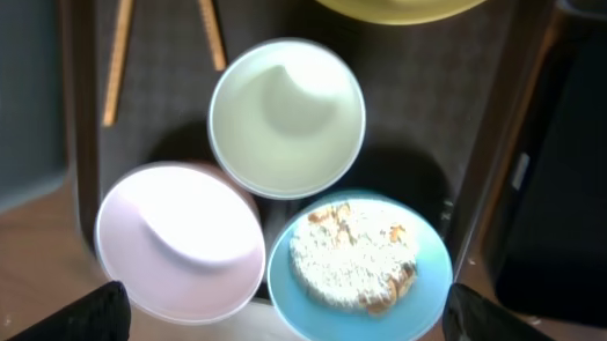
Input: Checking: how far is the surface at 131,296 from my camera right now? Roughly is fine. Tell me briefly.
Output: Its depth is about 26 cm.
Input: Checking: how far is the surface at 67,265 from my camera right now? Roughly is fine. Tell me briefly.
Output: Its depth is about 32 cm.
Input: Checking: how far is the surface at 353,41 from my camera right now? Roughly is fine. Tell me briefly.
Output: Its depth is about 25 cm.
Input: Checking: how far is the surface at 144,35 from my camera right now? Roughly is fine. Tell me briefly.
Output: Its depth is about 25 cm.
